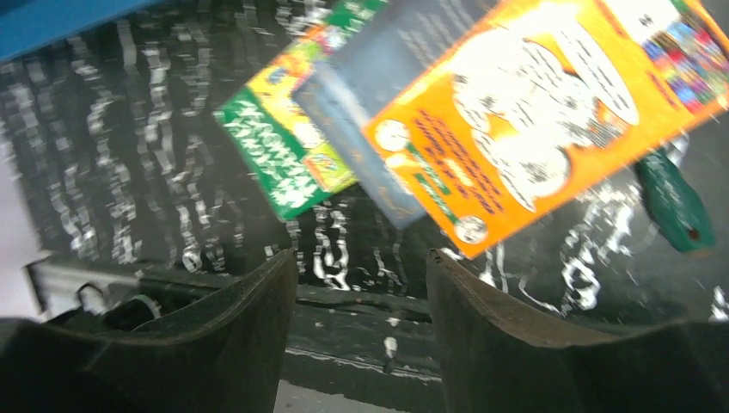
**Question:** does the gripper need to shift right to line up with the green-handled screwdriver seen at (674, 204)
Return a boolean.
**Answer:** true

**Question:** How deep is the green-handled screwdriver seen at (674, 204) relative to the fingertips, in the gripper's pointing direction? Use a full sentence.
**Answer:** The forward distance from the fingertips along the gripper's axis to the green-handled screwdriver seen at (674, 204) is 80 mm.

